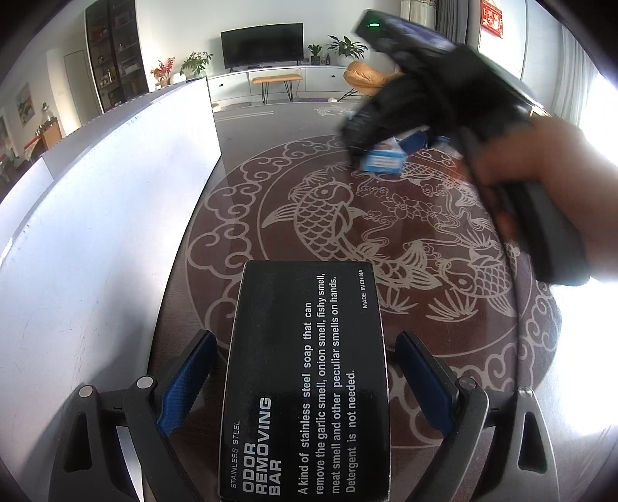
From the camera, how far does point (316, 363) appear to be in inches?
3.05

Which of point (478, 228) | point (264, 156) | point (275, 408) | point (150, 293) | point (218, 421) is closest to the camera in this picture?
point (275, 408)

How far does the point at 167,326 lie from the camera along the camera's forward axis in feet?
0.38

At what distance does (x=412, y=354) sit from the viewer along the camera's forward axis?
9.0cm

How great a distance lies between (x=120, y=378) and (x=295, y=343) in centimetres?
8.9

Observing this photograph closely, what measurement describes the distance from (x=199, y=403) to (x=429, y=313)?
0.13m

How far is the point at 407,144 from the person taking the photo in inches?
7.03

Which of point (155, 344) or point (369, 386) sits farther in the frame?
point (155, 344)

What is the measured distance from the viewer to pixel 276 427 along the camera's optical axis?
63 millimetres

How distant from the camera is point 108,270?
0.272 ft

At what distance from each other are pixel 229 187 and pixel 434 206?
7.06 inches

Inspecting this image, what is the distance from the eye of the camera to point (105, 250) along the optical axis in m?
0.08

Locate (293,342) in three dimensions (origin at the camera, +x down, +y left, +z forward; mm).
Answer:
(27, 3, 83)

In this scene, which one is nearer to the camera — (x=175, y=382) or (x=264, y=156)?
(x=175, y=382)

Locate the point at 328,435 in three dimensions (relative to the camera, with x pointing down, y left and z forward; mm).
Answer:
(52, -8, 61)

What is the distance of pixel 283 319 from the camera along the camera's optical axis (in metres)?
0.09

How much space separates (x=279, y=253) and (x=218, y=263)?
4.0 centimetres
